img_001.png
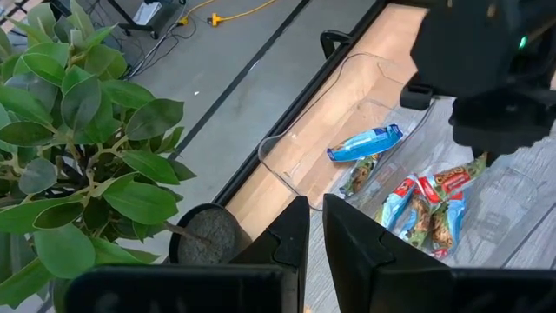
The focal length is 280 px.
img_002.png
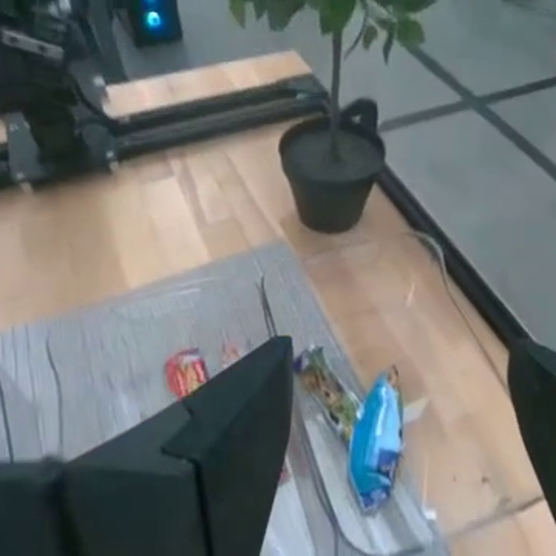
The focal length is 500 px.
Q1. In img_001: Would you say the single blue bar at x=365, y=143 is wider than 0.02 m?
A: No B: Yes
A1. B

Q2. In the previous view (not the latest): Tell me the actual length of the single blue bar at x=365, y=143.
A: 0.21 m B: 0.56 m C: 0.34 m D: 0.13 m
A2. D

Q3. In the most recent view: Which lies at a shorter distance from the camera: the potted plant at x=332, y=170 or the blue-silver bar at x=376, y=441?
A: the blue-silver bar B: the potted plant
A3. A

